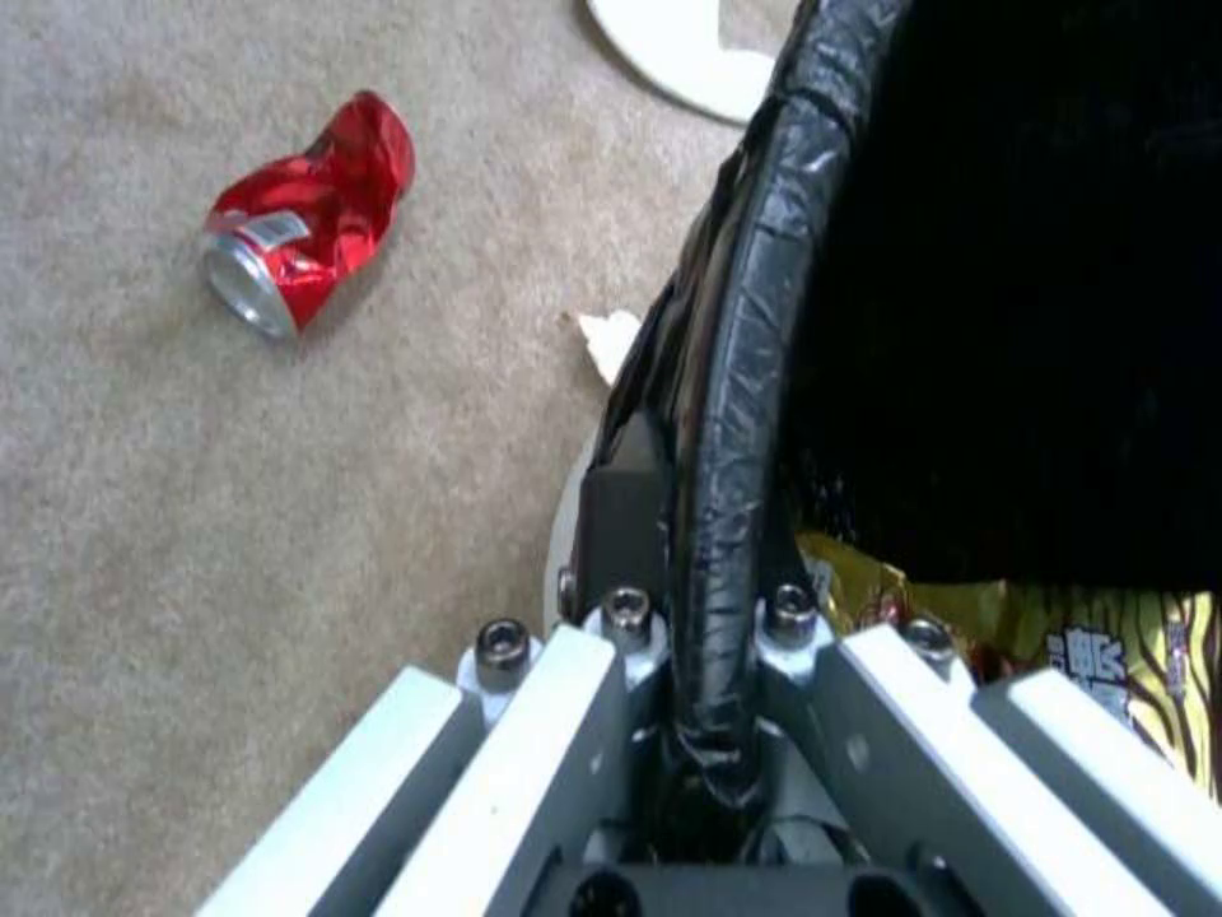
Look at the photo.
<question>How wide is the crushed red can, so I know how far to open the claw? Roughly is fine. Tell me briefly.</question>
<answer>0.08 m wide.</answer>
<question>Which of the crushed red can and the small tissue scrap is at the front, depth-wise? Tell me briefly.</question>
<answer>The crushed red can, by the look of it.</answer>
<question>Judging from the image, how far is the crushed red can at (307, 218) from the small tissue scrap at (609, 335)? Roughly is fine. Tell me briefly.</question>
<answer>Just about 0.20 m.</answer>
